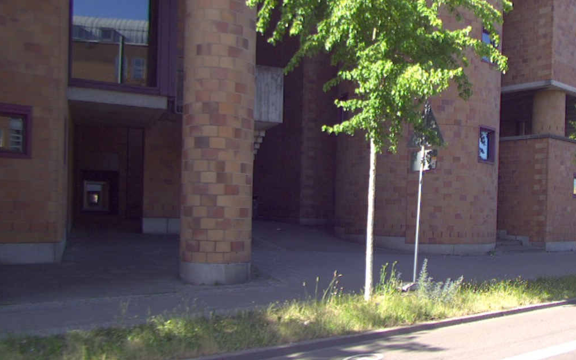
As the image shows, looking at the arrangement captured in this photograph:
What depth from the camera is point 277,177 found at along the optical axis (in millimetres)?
27665

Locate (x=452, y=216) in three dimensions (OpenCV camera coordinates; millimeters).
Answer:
(5389, 1142, 18048)

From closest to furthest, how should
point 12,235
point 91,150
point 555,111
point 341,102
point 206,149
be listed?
1. point 341,102
2. point 206,149
3. point 12,235
4. point 555,111
5. point 91,150

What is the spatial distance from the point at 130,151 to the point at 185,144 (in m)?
16.5

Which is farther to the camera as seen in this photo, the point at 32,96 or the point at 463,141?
the point at 463,141

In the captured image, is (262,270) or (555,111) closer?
(262,270)

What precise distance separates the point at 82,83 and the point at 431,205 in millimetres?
10632

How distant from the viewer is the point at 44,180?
39.4ft

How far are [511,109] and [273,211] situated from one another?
12966 millimetres

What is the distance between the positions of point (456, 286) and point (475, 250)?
9291 mm

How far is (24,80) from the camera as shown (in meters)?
11.9

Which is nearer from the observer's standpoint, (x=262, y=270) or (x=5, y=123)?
(x=262, y=270)

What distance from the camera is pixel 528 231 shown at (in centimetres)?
2184

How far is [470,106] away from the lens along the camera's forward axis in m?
18.4

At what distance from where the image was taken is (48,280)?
388 inches

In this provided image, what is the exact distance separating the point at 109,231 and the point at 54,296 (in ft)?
31.1

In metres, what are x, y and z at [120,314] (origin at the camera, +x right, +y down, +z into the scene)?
(-2.16, 1.70, 7.64)

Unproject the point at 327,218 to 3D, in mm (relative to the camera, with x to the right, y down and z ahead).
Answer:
(1745, 1633, 24650)

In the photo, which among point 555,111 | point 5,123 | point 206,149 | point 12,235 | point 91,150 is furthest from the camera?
point 91,150

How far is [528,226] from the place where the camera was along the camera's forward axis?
860 inches

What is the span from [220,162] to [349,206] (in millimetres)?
9944

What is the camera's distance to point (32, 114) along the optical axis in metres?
11.9

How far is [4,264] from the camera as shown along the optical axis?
37.3 ft
